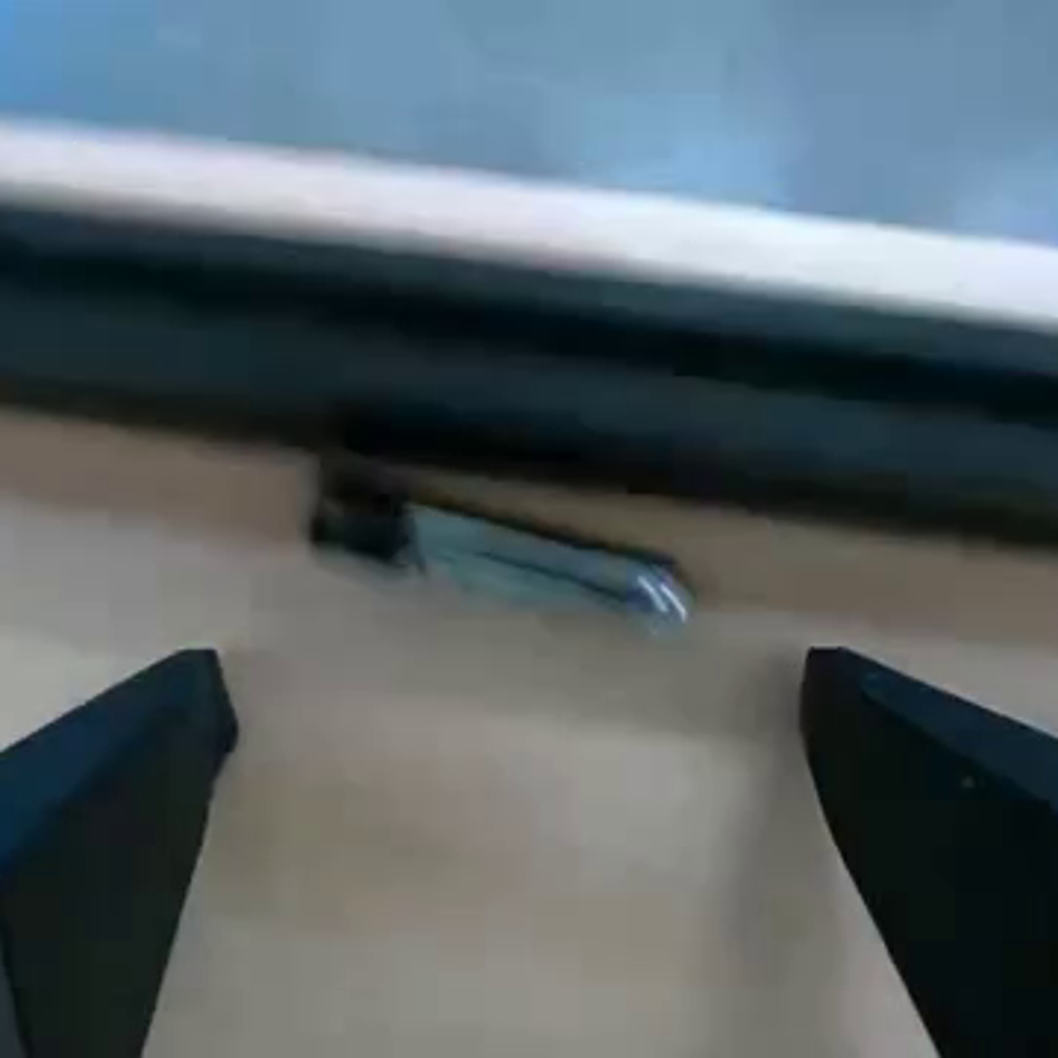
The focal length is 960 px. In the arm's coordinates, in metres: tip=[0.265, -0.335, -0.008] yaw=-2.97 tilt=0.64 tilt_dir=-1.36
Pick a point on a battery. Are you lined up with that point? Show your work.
Battery: at (512, 559)
Spot straight below the gripper: (528, 693)
Gap right in the image ≈ -0.002 m
Gap up in the image ≈ 0.014 m
Image right, in the arm's axes = (cos(yaw), sin(yaw)) = (cos(-2.97), sin(-2.97)) = (-0.985, -0.171)
Image up, in the arm's axes = (-sin(yaw), cos(yaw)) = (0.171, -0.985)
Move = gap right × image right + gap up × image up = -0.002 × (-0.985, -0.171) + 0.014 × (0.171, -0.985) = (0.004, -0.013) m
New position = tip + move = (0.265, -0.335) + (0.004, -0.013) = (0.269, -0.348) m
Distance to move = √(0.004² + (-0.013)²) = 0.014 m
Lined up (within 0.02 m)? 0.014 < 0.02, so yes
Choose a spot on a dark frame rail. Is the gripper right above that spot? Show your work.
Dark frame rail: at (383, 295)
Spot straight below the gripper: (528, 693)
Gap right in the image ≈ -0.016 m
Gap up in the image ≈ 0.040 m
Image right, in the arm's axes = (cos(yaw), sin(yaw)) = (cos(-2.97), sin(-2.97)) = (-0.985, -0.171)
Image up, in the arm's axes = (-sin(yaw), cos(yaw)) = (0.171, -0.985)
Move = gap right × image right + gap up × image up = -0.016 × (-0.985, -0.171) + 0.040 × (0.171, -0.985) = (0.023, -0.037) m
New position = tip + move = (0.265, -0.335) + (0.023, -0.037) = (0.288, -0.372) m
Distance to move = √(0.023² + (-0.037)²) = 0.044 m
Lined up (within 0.02 m)? 0.044 ≥ 0.02, so no
